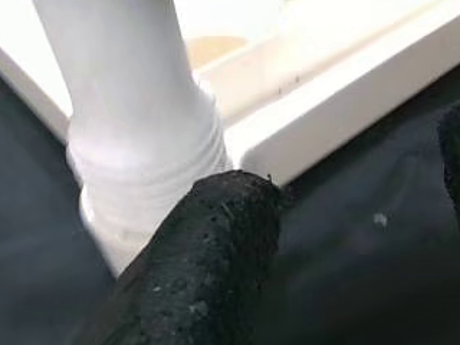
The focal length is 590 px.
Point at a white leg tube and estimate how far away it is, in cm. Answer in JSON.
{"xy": [144, 125], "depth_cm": 16.0}
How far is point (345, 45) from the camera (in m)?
0.256
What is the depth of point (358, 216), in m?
0.221
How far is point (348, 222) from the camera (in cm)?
21.9
